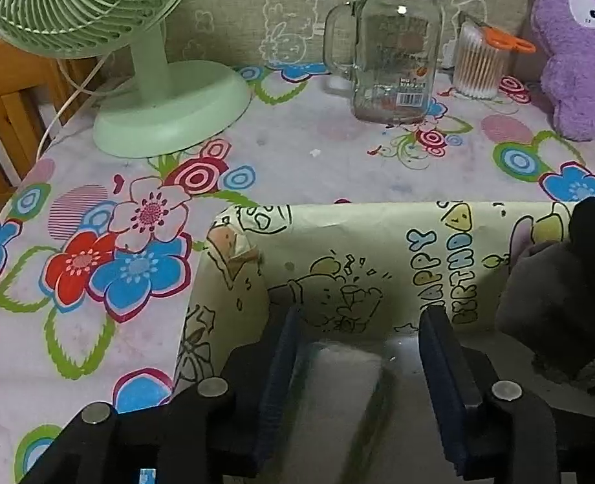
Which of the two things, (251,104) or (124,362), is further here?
(251,104)

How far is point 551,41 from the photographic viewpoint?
310 millimetres

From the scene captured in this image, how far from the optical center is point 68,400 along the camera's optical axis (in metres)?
0.191

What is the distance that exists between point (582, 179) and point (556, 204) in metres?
0.214

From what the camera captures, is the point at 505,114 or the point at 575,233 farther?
the point at 505,114

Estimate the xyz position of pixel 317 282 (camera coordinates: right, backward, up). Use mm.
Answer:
(8, -162, -16)

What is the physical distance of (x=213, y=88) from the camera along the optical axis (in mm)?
371

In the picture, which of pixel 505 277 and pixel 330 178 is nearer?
pixel 505 277

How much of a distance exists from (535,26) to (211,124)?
35.4 centimetres

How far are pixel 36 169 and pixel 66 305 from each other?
189 mm

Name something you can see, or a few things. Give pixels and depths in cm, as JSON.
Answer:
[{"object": "flowered table", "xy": [286, 160], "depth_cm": 31.9}]

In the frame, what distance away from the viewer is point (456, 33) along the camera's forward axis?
38.7 centimetres

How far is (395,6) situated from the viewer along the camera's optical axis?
269 millimetres

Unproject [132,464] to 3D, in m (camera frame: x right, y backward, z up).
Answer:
(-0.038, -0.073, -0.049)

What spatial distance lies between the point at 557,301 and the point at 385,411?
0.094 meters

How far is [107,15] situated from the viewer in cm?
21.9

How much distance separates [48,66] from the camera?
1.344 feet

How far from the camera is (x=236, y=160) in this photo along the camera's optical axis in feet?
1.061
